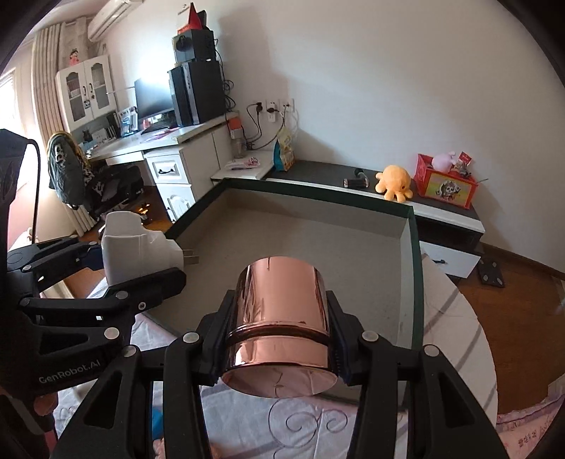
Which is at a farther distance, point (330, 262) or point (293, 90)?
point (293, 90)

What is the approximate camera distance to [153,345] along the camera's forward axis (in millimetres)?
191

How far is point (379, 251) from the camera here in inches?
10.37

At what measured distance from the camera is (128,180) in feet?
4.664

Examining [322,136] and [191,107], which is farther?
[322,136]

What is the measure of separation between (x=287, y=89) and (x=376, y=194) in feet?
2.507

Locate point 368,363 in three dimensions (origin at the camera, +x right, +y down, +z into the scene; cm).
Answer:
(3.2, 4.3, 6.3)

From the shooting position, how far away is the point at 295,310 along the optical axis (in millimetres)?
81

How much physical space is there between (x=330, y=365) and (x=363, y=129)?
1246mm

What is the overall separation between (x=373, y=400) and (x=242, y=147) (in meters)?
1.404

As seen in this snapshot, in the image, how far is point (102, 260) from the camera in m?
0.122

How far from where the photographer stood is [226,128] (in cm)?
114.0

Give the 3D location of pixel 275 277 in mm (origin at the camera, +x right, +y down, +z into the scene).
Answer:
(-1, 16, 94)

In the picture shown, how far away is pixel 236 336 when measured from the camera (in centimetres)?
7.7

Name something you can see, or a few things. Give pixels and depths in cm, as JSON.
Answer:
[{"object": "monitor", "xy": [152, 99], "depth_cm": 112.3}]

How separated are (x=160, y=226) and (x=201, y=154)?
0.867m

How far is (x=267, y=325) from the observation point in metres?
0.075
